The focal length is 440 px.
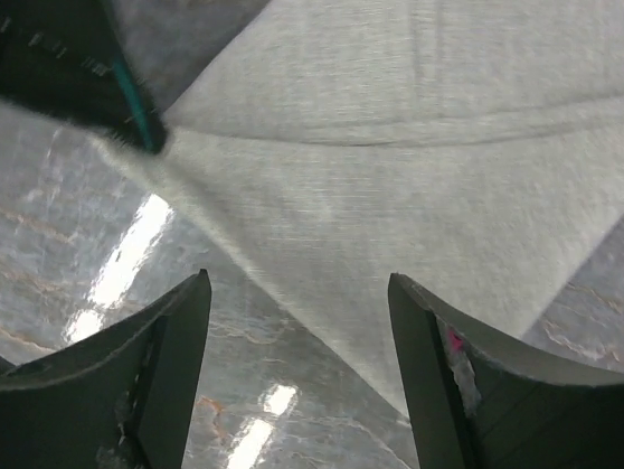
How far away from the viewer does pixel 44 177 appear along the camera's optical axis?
236 mm

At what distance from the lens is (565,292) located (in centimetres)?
25.2

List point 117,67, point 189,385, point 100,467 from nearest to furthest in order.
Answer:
1. point 100,467
2. point 189,385
3. point 117,67

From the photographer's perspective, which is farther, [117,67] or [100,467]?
[117,67]

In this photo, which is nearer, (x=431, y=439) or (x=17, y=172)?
(x=431, y=439)

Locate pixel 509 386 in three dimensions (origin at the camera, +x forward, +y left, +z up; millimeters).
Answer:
(66, -30, -23)

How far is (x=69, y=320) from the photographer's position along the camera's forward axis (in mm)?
239

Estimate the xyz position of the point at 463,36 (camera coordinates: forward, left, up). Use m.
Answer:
(0.244, -0.086, 0.112)

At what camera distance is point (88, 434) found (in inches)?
2.62

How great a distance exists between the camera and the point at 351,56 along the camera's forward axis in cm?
24.2

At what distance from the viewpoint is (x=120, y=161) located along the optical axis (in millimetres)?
237

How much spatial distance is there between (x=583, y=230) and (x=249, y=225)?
19.0 cm

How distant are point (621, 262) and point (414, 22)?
0.595 ft

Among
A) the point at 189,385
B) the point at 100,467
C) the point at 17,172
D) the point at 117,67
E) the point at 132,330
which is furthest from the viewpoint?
the point at 17,172

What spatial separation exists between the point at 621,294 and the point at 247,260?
0.706ft

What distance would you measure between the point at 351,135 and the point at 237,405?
16.3 cm

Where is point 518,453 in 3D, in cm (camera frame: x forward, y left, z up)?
(6.5, -3.0, -3.2)

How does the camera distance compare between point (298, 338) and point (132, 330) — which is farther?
point (298, 338)

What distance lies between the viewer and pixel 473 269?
24.9cm

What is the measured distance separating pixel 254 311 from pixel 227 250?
37 millimetres

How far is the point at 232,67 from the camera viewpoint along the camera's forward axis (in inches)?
9.40

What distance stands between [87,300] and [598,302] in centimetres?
28.9

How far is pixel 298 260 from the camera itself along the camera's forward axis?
241 mm
